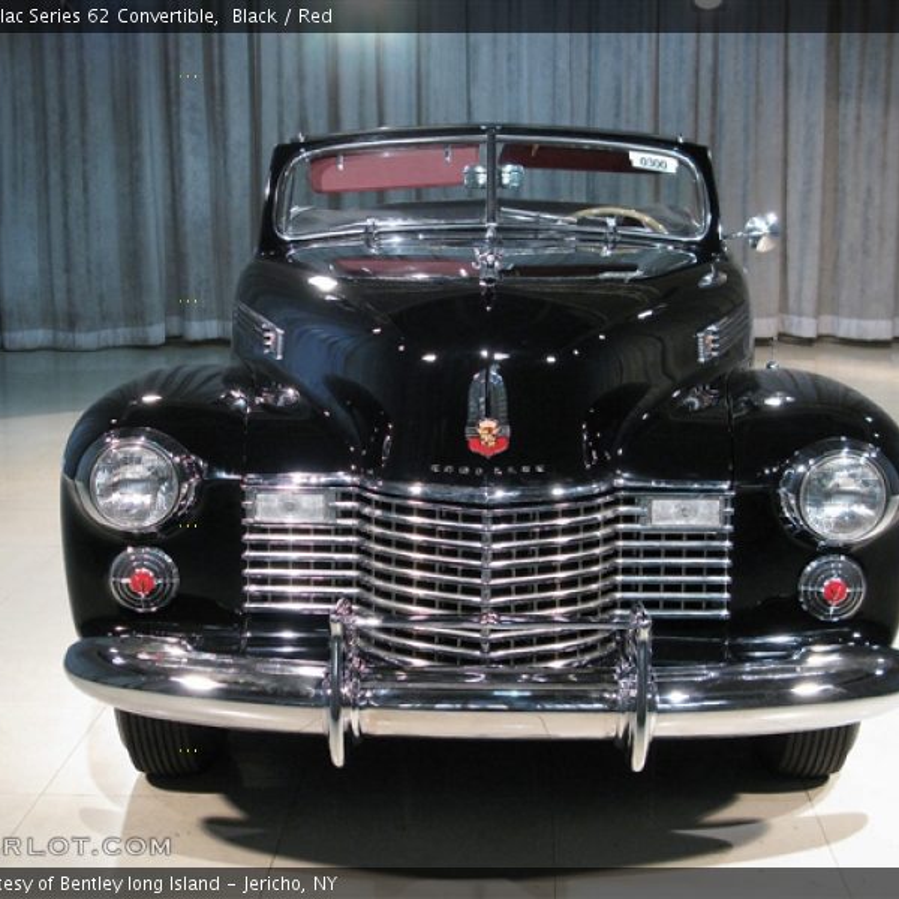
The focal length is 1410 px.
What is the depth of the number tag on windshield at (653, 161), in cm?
385.0
